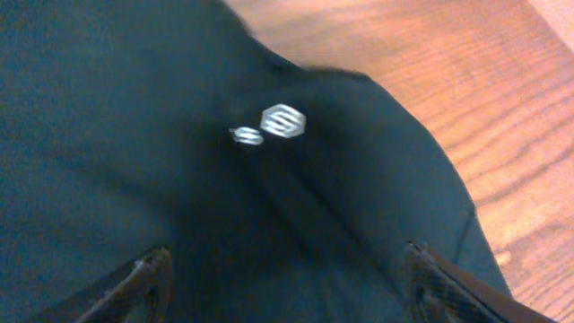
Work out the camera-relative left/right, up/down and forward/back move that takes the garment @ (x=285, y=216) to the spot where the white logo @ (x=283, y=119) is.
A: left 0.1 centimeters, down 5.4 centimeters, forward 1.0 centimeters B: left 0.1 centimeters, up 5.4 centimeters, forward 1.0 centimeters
B
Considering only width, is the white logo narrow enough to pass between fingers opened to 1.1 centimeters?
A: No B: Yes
A
